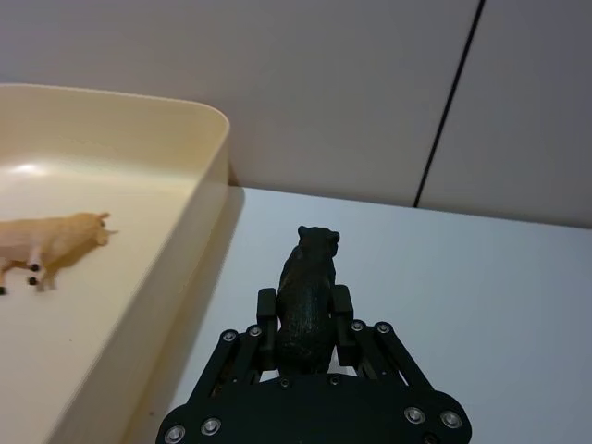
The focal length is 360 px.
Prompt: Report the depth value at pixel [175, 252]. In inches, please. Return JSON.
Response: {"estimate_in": 8.3}

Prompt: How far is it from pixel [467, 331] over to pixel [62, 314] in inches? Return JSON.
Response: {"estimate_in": 11.3}

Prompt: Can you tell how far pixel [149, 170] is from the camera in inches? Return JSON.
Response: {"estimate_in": 14.0}

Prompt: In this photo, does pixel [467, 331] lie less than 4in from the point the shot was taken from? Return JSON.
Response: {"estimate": false}

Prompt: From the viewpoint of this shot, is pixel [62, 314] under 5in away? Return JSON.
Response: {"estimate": false}

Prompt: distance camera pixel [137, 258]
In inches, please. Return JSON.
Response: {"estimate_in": 11.3}

